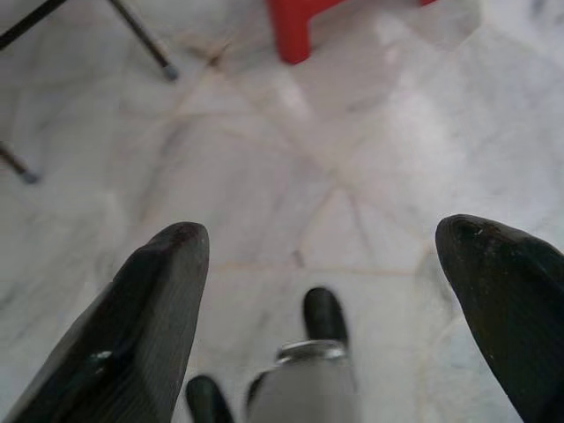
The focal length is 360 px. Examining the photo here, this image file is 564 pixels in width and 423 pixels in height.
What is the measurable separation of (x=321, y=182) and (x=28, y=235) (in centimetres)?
69.2

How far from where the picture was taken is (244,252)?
66.8 cm

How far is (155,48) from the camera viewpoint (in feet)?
2.50

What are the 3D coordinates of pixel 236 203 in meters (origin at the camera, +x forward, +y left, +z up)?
(0.692, 0.084, 0.012)

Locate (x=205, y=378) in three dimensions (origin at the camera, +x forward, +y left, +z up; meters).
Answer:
(0.633, 0.132, -0.302)

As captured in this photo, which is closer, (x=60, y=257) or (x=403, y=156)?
(x=403, y=156)

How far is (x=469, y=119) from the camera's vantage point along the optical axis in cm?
64.4

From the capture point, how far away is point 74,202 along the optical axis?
81.1 cm

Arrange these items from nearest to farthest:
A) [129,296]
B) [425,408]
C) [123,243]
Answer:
[129,296]
[425,408]
[123,243]

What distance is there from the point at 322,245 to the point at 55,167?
0.66 meters

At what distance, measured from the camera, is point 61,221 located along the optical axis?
812 millimetres

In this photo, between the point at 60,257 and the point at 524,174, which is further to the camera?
the point at 60,257

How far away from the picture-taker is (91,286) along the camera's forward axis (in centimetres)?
76.5

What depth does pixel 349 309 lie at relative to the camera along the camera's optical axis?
2.006 ft

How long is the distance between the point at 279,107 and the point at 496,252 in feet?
2.27

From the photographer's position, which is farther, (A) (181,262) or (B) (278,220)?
(B) (278,220)

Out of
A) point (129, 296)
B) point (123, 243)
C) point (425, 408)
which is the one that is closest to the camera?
point (129, 296)

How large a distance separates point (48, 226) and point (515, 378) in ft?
3.11

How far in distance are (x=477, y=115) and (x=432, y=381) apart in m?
0.47

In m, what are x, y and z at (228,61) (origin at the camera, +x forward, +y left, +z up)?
(0.781, 0.112, 0.328)

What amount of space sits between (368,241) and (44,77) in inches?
33.75

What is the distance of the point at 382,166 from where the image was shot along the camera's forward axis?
641 millimetres

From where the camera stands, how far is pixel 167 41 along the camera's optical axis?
806 millimetres
